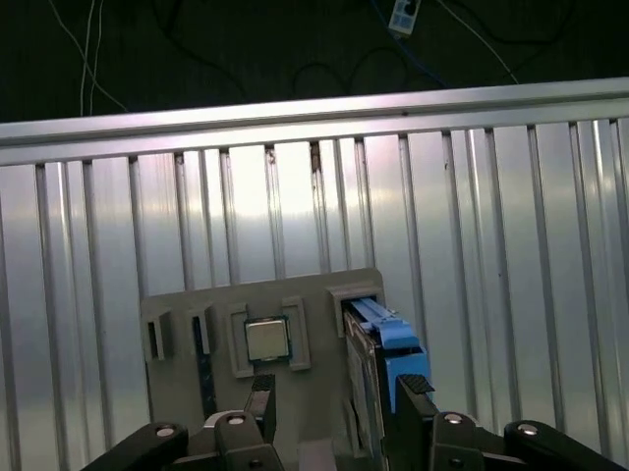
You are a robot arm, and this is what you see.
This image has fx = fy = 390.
Q: From where this photo was taken, how far away is the surface at (415, 192), in mm?
A: 350 mm.
Q: Is the surface at (314, 335) in front of the surface at (233, 47), as seen from the camera? Return a boolean.
A: True
Q: The surface at (326, 66) is how far from the camera, in mm?
A: 1186 mm.
Q: I need to know: is the surface at (137, 340) over 200 mm from the camera? Return a boolean.
A: True
Q: What distance is there between the surface at (314, 335) and the surface at (571, 28), in mm?
A: 1451 mm.
Q: So is the surface at (436, 62) further from the camera than 700 mm, would you say? Return a boolean.
A: True
